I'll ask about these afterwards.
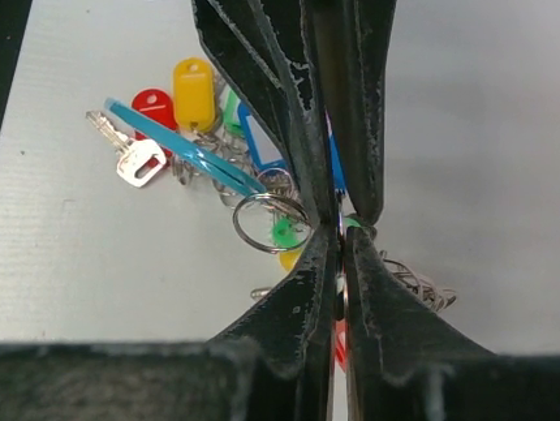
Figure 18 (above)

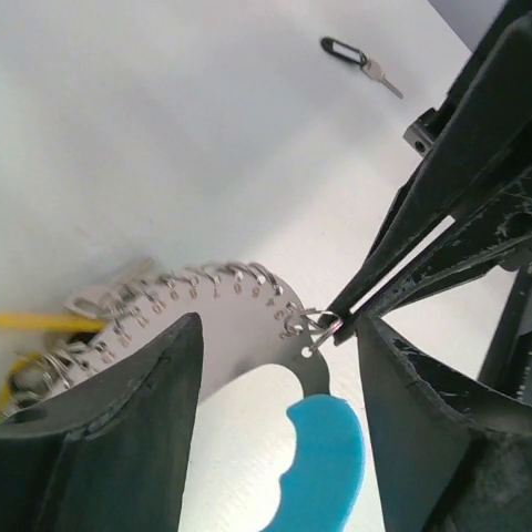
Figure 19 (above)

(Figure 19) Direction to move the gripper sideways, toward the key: right.
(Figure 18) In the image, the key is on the left.
